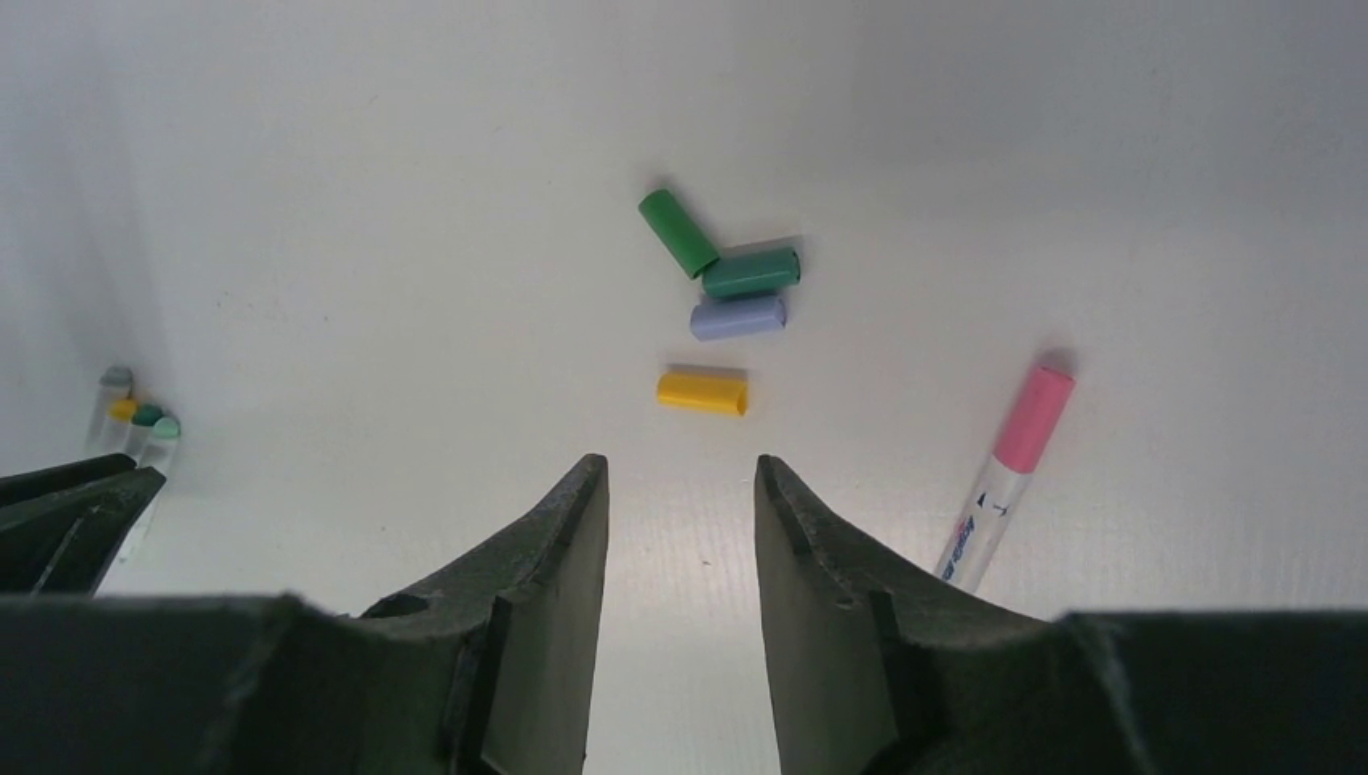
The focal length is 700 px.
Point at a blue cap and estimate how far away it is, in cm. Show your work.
Location: (747, 315)
Edge pixels: (690, 324), (784, 312)
Size in the image = √((784 - 690)² + (324 - 312)²) = 95 px
Actual size ≈ 3.1 cm
Depth = focal length × actual size / size in the image = 700 × 3.1 / 95 = 22.8 cm
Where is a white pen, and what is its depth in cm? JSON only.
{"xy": [1042, 399], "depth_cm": 19.8}
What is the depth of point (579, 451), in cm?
27.1
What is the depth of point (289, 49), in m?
0.279
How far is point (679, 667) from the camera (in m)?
0.277
